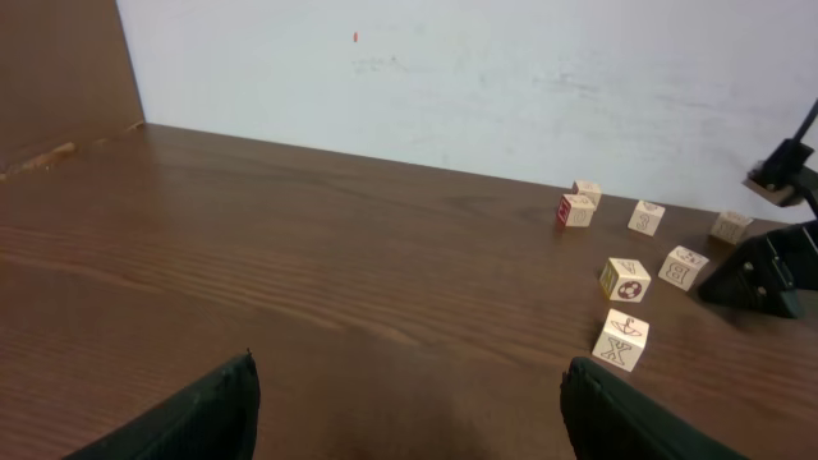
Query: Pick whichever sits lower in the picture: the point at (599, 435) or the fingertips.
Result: The point at (599, 435).
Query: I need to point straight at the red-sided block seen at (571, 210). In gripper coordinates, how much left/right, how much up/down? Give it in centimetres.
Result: 18.7 centimetres right / 12.0 centimetres down.
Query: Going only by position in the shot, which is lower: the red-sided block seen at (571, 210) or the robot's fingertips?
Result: The robot's fingertips.
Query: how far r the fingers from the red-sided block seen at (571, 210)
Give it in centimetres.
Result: Around 43.8 centimetres.
